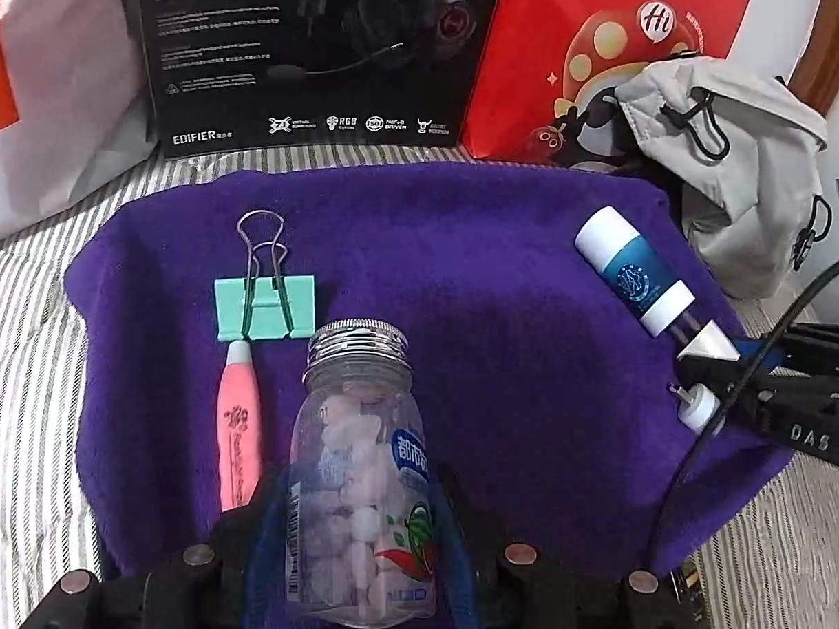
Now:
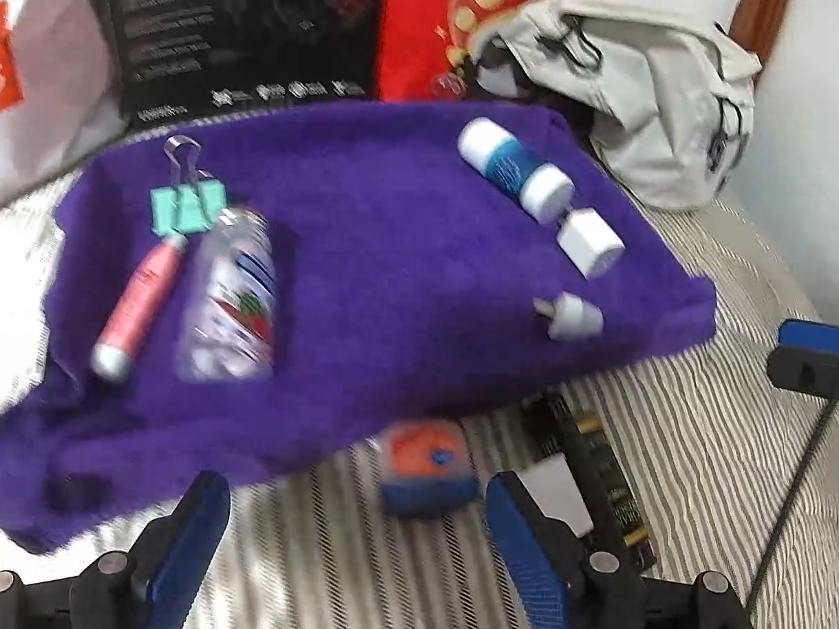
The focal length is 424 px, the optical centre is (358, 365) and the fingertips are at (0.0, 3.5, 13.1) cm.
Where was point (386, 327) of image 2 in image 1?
[511, 481]
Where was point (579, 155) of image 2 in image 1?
[688, 251]
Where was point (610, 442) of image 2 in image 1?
[701, 584]
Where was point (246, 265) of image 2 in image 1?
[405, 449]
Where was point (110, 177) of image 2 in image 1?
[144, 240]
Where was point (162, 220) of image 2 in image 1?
[227, 320]
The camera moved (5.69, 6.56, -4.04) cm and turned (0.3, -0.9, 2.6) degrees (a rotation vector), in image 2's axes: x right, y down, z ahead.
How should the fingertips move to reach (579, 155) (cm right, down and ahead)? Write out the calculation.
In image 1: (688, 251)
Lens distortion: too large to triangulate
Depth ≈ 24.5 cm
Right of the camera ≈ 15.8 cm
Down from the camera ≈ -15.0 cm
From the fingertips = (right, down, depth) - fingertips = (15.8, -15.0, 24.5) - (0.0, 3.5, 13.1) = (15.8, -18.5, 11.4) cm
Would closing now pinch that exact spot? no
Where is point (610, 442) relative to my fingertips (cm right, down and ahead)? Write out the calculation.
In image 1: (701, 584)
Lens distortion: too large to triangulate
Depth ≈ 17.5 cm
Right of the camera ≈ 12.1 cm
Down from the camera ≈ 3.7 cm
From the fingertips = (right, down, depth) - fingertips = (12.1, 3.7, 17.5) - (0.0, 3.5, 13.1) = (12.1, 0.2, 4.4) cm
Would closing now pinch that exact spot? no
